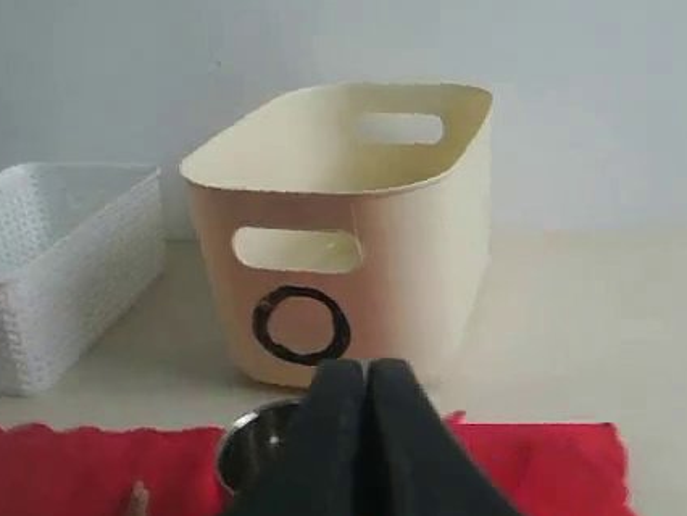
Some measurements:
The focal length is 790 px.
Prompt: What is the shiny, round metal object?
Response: It looks like a metal cup or small bowl.

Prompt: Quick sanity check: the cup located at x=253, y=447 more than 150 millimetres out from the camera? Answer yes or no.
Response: Yes.

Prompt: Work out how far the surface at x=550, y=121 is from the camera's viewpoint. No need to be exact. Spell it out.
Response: Six hundred fifty-three millimetres.

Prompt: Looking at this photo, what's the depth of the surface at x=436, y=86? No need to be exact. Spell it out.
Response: Six hundred thirty-six millimetres.

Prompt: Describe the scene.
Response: Two open containers, one cream with cut-out handles and one white with a woven texture, stand on a pale surface against a plain light wall. In front of them is a red cloth with a shiny metal cup or bowl on it. Dark gripper fingers reach in from the bottom edge, partly blocking the view of the metal item.

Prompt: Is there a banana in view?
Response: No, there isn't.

